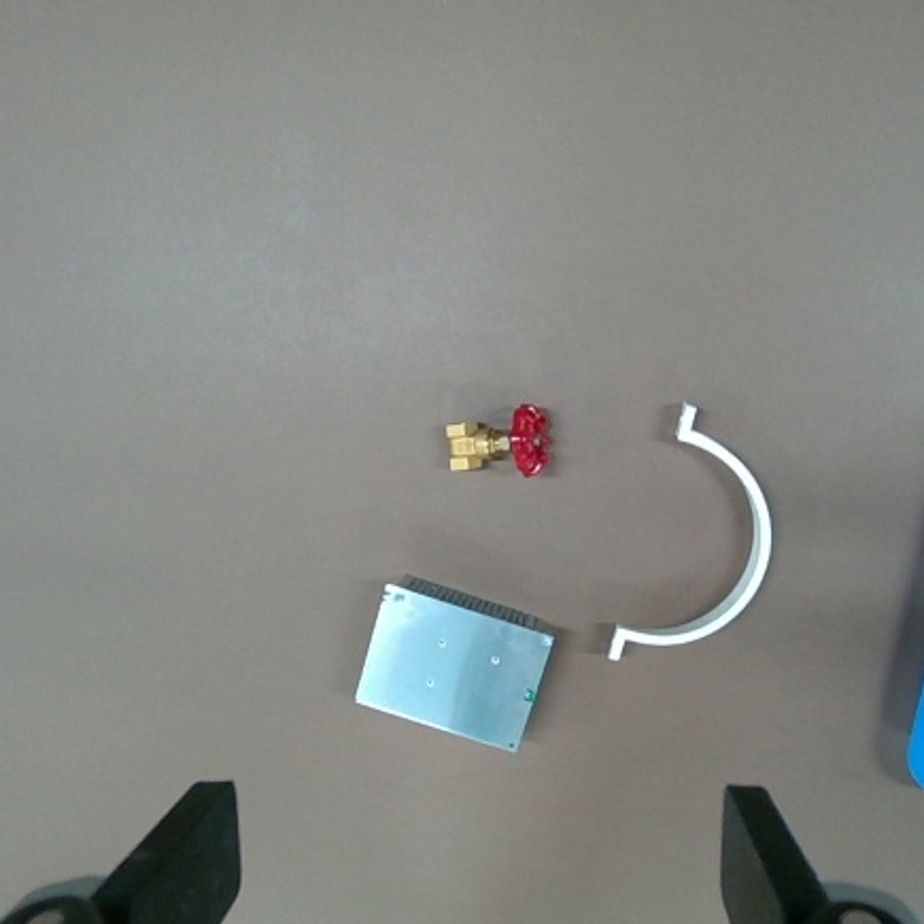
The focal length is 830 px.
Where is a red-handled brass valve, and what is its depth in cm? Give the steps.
Pixel: (474, 445)
Edge pixels: (452, 448), (549, 438)
Size in the image = √((549 - 452)² + (448 - 438)²) = 98 px
Actual size ≈ 7.2 cm
Depth = focal length · actual size / size in the image = 830 · 7.2 / 98 = 61.0 cm
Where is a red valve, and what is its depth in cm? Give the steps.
Pixel: (532, 436)
Edge pixels: (531, 404), (531, 476)
Size in the image = 476 - 404 = 72 px
Actual size ≈ 5.1 cm
Depth = focal length · actual size / size in the image = 830 · 5.1 / 72 = 58.8 cm
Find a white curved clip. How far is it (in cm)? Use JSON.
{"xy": [674, 636], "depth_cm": 61.7}
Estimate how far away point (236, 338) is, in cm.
62.2
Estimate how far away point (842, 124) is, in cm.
56.6
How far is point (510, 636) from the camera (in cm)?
60.8
